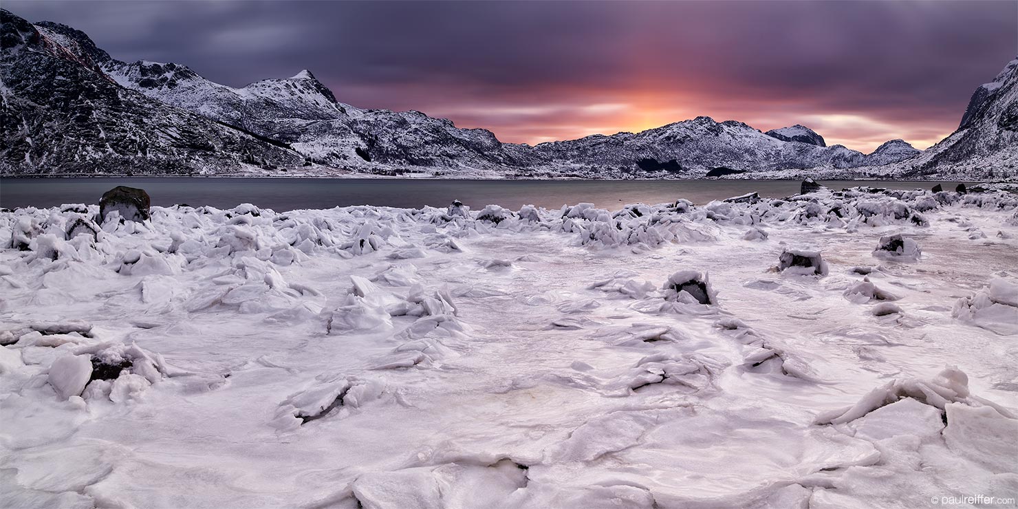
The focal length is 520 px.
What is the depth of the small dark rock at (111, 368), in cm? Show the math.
Edge pixels: (92, 364), (132, 365)
True size: about 31.1 cm
Size in pixels = sqrt((132 - 92)^2 + (365 - 364)^2) = 40 px
Distance from the camera = focal length * true size / size in pixels = 520 * 31.1 / 40 = 404.3 cm
